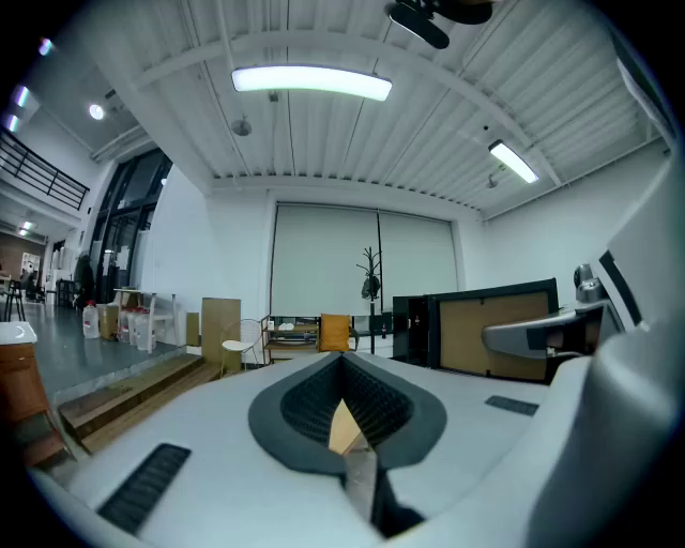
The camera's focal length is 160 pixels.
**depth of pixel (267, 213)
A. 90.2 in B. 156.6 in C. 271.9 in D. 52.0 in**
A. 90.2 in

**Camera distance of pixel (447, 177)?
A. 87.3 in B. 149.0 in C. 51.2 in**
A. 87.3 in

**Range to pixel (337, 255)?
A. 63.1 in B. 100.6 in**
B. 100.6 in

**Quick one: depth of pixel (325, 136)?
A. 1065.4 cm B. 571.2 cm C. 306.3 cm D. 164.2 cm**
D. 164.2 cm

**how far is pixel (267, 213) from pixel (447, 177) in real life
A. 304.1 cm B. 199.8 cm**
A. 304.1 cm

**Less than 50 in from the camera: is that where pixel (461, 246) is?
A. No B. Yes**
A. No

